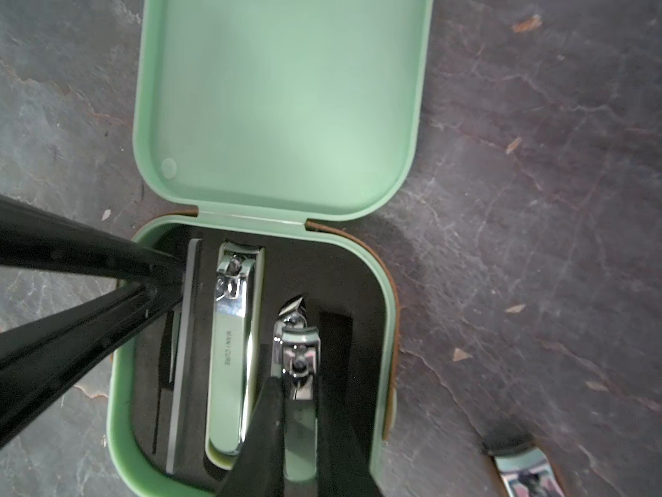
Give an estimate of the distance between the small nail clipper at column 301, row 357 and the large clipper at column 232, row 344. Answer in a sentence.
The small nail clipper at column 301, row 357 and the large clipper at column 232, row 344 sit about 3.4 centimetres from each other.
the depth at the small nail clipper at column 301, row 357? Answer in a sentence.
The small nail clipper at column 301, row 357 sits 9.0 centimetres from the camera.
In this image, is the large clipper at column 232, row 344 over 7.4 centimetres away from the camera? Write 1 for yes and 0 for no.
1
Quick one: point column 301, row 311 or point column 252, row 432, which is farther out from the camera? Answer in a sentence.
In this photo, of point column 252, row 432 and point column 301, row 311, the more distant one is point column 301, row 311.
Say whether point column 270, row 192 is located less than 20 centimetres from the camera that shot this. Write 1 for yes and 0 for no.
1
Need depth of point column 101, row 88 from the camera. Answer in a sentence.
The distance between the lens and point column 101, row 88 is 12.5 centimetres.
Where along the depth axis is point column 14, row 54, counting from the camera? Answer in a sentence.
The estimated depth of point column 14, row 54 from the camera is 13.1 centimetres.
